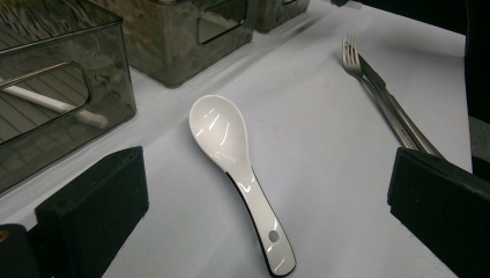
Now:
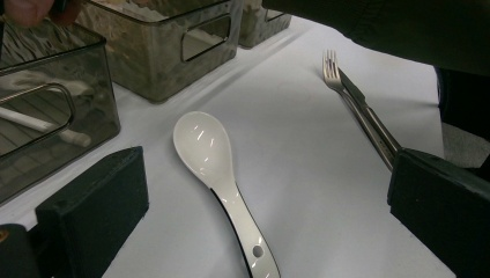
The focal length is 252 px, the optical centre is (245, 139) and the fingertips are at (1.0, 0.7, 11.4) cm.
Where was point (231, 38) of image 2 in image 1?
[247, 22]
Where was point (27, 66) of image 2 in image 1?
[42, 44]
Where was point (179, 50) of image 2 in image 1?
[195, 33]
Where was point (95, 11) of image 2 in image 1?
out of view
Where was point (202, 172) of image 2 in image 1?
[218, 156]
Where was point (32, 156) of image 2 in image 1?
[52, 136]
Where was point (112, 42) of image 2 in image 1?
[129, 23]
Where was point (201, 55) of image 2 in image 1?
[217, 38]
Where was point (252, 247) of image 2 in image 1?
[268, 232]
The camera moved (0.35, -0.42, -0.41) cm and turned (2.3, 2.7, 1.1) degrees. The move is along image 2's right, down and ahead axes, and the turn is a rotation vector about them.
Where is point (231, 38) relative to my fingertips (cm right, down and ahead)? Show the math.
Match in image 1: (247, 22)
Lens distortion: small
Corrected for the turn = (247, 22) rotated by (-2.3, -2.7, -1.1) degrees = (233, 34)
Disparity in y = 34 − 38 = -4 px, too small to triangulate
Depth by eye ≈ 30.1 cm
Right of the camera = (x − centre x) × depth / focal length = (231 − 245) × 30.1 / 252 = -1.7 cm
Down from the camera = (y − centre y) × depth / focal length = (38 − 139) × 30.1 / 252 = -12.1 cm
From the fingertips = (right, down, depth) − fingertips = (-1.7, -12.1, 30.1) − (1.0, 0.7, 11.4) = (-2.7, -12.8, 18.7) cm
Between the fingers? no
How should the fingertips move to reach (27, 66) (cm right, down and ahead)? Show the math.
Match in image 1: (42, 44)
Lens distortion: small, but there's too little parallax to triangulate reliably
Depth by eye ≈ 12.8 cm
Right of the camera = (x − centre x) × depth / focal length = (27 − 245) × 12.8 / 252 = -11.1 cm
Down from the camera = (y − centre y) × depth / focal length = (66 − 139) × 12.8 / 252 = -3.7 cm
From the fingertips = (right, down, depth) − fingertips = (-11.1, -3.7, 12.8) − (1.0, 0.7, 11.4) = (-12.1, -4.4, 1.4) cm
Between the fingers? no
